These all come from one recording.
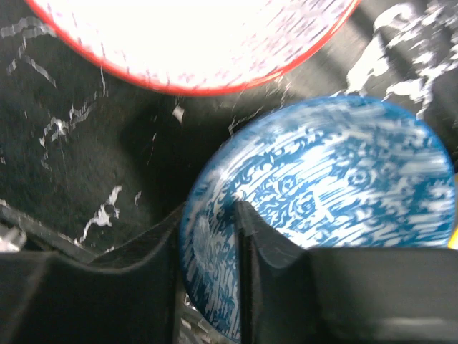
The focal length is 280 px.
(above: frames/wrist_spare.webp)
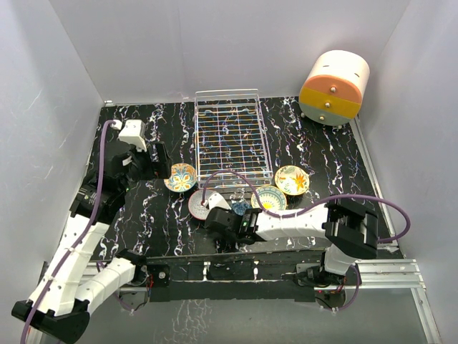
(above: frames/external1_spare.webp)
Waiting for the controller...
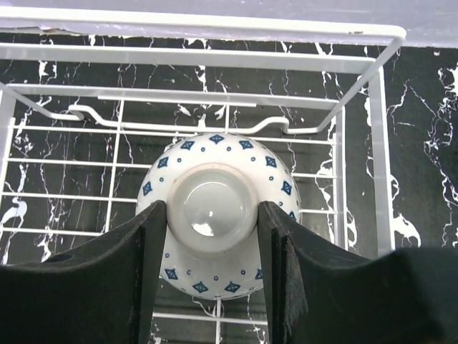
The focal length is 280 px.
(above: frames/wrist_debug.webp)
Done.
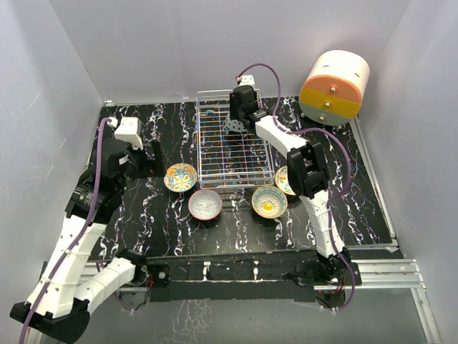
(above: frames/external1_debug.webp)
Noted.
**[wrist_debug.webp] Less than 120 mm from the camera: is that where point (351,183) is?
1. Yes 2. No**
2

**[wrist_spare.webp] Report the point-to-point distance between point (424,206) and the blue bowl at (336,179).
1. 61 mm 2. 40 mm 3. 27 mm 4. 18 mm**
2

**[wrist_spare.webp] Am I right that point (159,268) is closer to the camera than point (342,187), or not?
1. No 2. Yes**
2

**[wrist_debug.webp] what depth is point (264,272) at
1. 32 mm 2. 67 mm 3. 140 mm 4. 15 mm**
3

